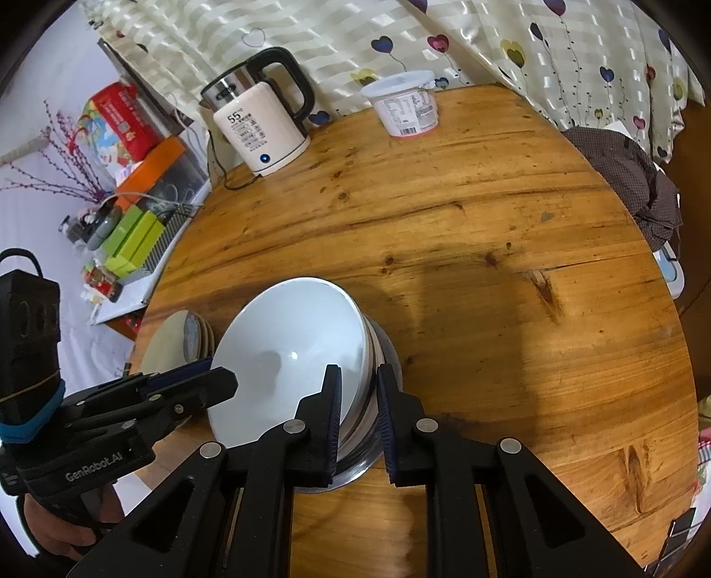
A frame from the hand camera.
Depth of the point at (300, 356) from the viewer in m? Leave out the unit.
0.175

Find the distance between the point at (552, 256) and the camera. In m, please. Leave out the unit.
0.178

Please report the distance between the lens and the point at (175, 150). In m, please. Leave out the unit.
0.602

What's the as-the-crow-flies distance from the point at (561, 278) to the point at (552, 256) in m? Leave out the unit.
0.023

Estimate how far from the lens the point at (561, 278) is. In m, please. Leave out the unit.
0.166

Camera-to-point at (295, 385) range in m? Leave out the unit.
0.169

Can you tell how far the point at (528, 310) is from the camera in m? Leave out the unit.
0.168

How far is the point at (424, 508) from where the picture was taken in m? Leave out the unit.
0.131

